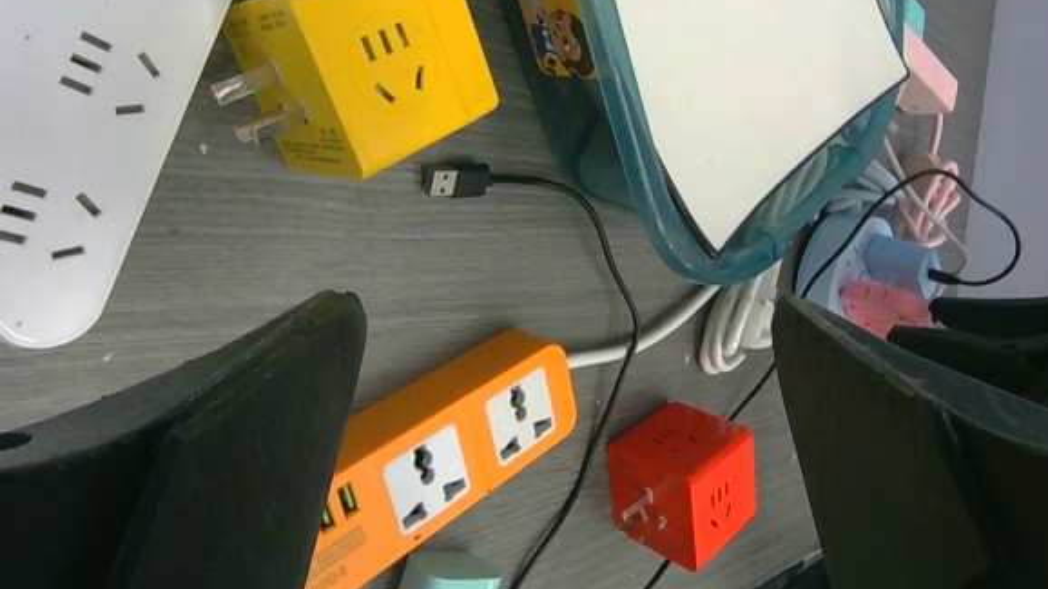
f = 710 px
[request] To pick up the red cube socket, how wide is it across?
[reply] 89 millimeters.
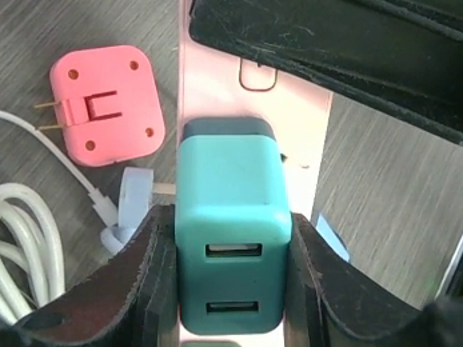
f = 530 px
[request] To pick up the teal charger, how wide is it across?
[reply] 26 millimeters.
